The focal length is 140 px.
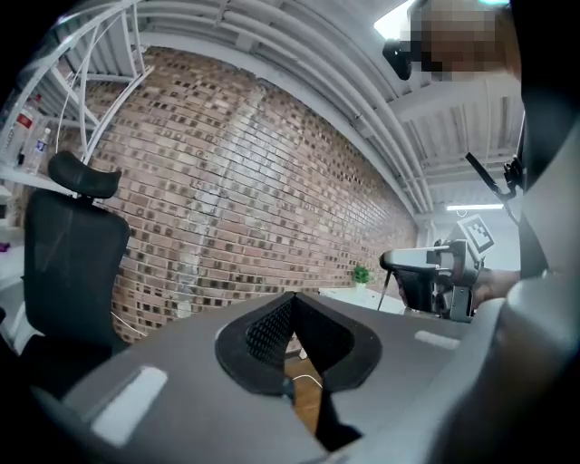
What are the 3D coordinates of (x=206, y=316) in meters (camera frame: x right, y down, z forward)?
(-0.050, 0.052, 0.063)

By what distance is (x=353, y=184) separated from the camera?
1385mm

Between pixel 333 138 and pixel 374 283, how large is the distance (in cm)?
196.5

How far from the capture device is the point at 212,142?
0.69 meters

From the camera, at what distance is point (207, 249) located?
0.71m

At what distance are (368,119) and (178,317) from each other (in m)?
2.39

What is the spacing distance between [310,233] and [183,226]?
2.851 feet

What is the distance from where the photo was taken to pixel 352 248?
1397 mm

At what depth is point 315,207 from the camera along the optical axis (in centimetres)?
110.9

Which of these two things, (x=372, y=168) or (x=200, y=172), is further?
(x=372, y=168)

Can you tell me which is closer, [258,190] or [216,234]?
[216,234]

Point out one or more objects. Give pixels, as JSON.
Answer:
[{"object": "spoon", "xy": [384, 289]}]

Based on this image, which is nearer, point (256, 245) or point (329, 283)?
point (256, 245)

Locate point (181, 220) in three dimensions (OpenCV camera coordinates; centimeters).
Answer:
(-60.6, -3.7, 63.5)

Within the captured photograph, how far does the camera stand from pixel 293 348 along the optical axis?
103.1 centimetres

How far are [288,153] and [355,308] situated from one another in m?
1.08

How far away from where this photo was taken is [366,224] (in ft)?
5.02

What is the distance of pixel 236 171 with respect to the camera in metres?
0.78
